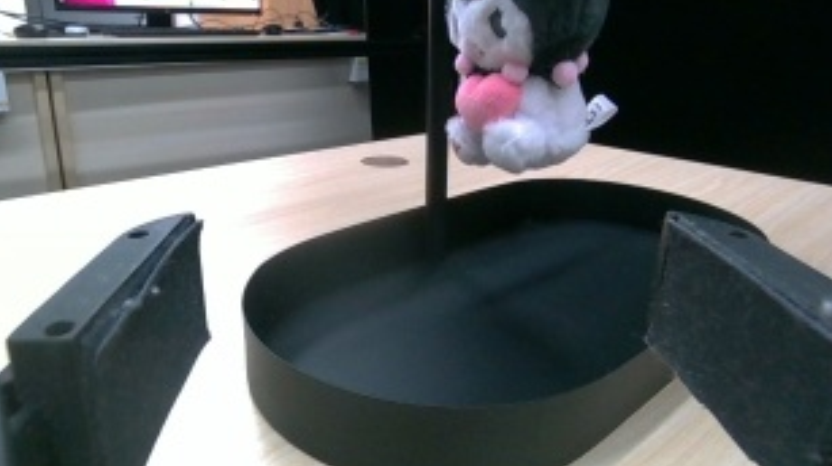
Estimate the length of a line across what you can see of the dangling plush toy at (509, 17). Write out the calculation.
True size ≈ 6.1 cm
Opposite edges: (448, 9), (596, 30)
Apparent size = sqrt((596 - 448)^2 + (30 - 9)^2) = 149 px
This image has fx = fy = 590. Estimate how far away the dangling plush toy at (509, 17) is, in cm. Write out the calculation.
Depth = focal length * true size / apparent size = 590 * 6.1 / 149 = 24.2 cm
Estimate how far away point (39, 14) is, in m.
1.569
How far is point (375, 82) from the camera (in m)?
1.688
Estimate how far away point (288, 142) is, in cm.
171.9
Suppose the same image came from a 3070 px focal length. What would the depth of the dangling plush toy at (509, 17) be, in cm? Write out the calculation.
Depth = focal length * true size / apparent size = 3070 * 6.1 / 149 = 125.7 cm
